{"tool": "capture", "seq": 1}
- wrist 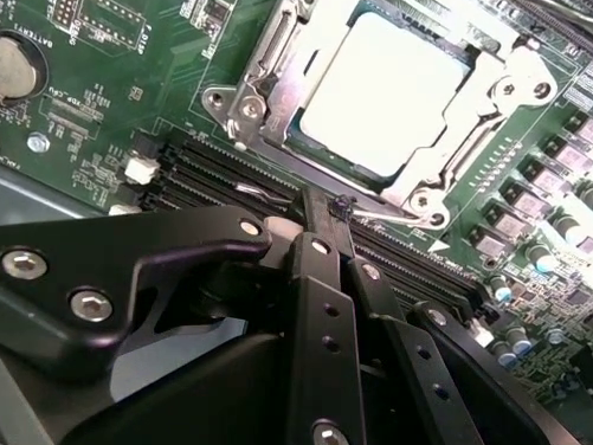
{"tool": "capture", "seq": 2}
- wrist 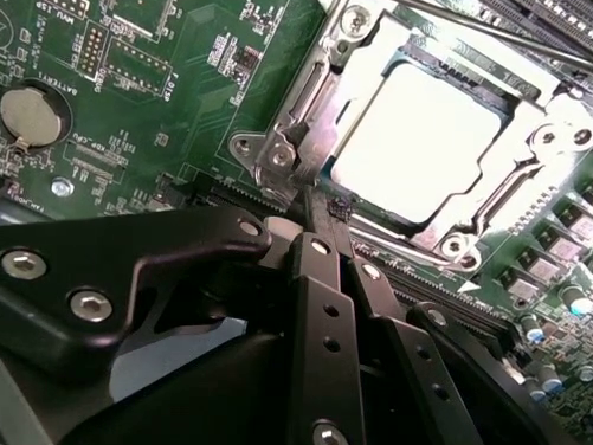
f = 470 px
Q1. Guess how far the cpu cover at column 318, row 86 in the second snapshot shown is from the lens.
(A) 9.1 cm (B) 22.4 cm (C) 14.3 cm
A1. C

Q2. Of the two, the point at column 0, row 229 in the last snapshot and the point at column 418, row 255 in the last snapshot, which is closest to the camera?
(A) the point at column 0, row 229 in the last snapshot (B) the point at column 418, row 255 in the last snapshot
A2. A

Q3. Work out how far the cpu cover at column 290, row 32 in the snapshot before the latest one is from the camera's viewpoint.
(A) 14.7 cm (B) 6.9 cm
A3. A

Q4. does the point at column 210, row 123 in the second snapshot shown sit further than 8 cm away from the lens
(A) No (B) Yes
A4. B

